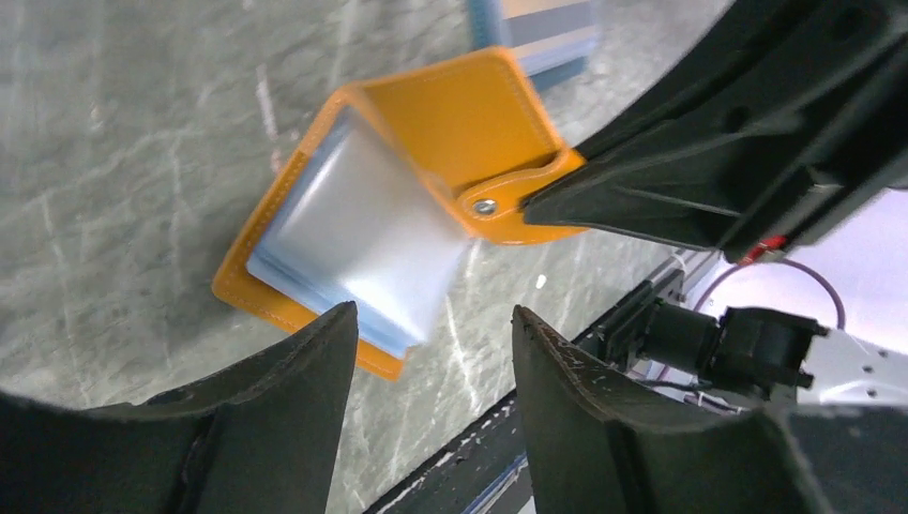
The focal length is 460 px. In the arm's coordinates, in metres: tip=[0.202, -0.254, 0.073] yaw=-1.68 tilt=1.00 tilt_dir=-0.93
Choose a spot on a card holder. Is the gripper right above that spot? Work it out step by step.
Card holder: at (455, 118)
Spot straight below the gripper: (352, 284)
Offset right in the picture ≈ 0.023 m
Offset up in the picture ≈ 0.061 m
Picture right, in the arm's axes = (cos(yaw), sin(yaw)) = (cos(-1.68), sin(-1.68)) = (-0.109, -0.994)
Picture up, in the arm's axes = (-sin(yaw), cos(yaw)) = (0.994, -0.109)
Move = offset right · picture right + offset up · picture up = 0.023 · (-0.109, -0.994) + 0.061 · (0.994, -0.109) = (0.058, -0.030) m
Target = tip + move = (0.202, -0.254) + (0.058, -0.030) = (0.260, -0.284) m
Length of the move = √(0.058² + (-0.030)²) = 0.065 m
Lined up (within 0.02 m)? 0.065 ≥ 0.02, so no
